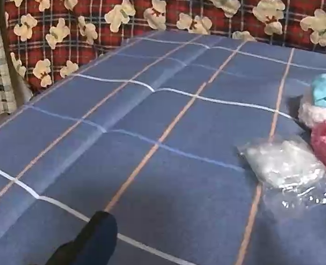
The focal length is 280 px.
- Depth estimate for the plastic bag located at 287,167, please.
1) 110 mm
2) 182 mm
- 2) 182 mm
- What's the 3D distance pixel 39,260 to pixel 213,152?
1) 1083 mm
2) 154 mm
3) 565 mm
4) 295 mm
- 2) 154 mm
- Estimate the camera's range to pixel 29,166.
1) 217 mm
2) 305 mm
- 1) 217 mm
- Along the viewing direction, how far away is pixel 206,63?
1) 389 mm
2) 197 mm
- 1) 389 mm
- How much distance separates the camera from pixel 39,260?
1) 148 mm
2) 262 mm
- 1) 148 mm
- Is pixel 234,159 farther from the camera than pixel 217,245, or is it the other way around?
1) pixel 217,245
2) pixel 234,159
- 2) pixel 234,159
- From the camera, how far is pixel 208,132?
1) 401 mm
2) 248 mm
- 2) 248 mm
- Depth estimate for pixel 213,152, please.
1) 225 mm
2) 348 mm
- 1) 225 mm
